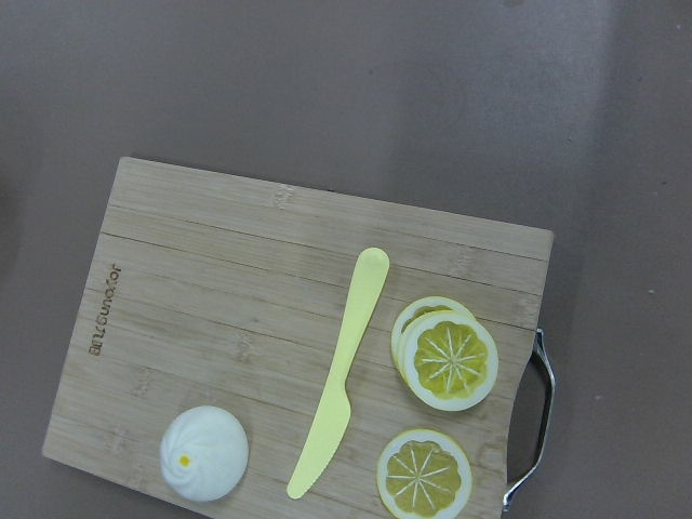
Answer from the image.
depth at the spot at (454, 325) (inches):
12.3
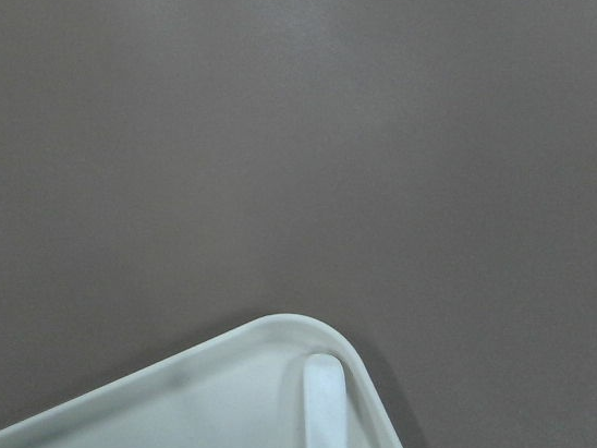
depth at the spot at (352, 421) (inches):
8.2
